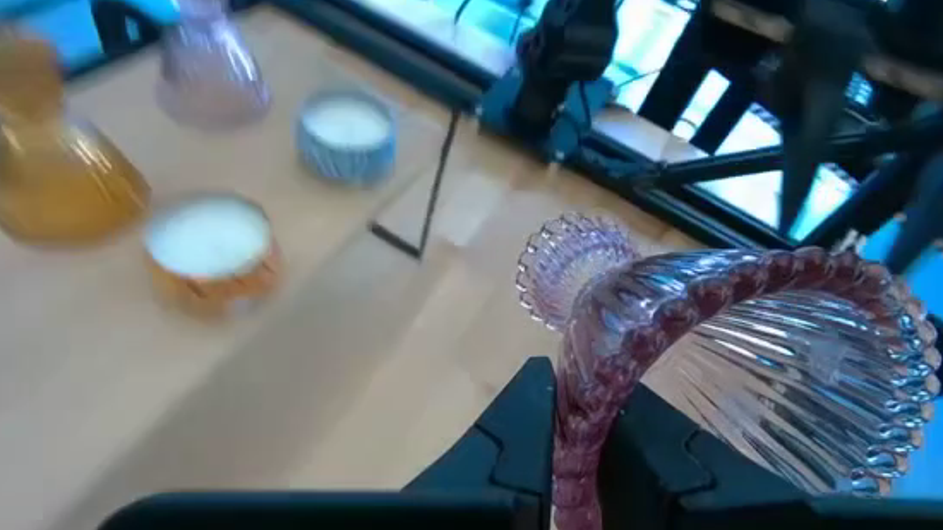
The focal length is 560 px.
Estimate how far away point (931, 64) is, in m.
0.208
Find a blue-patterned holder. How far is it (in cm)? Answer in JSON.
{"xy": [347, 165], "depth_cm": 34.1}
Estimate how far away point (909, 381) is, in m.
0.113
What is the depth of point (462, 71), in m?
0.701
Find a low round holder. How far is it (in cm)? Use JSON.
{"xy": [347, 122], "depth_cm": 35.6}
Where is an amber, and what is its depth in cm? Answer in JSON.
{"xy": [69, 192], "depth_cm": 27.5}
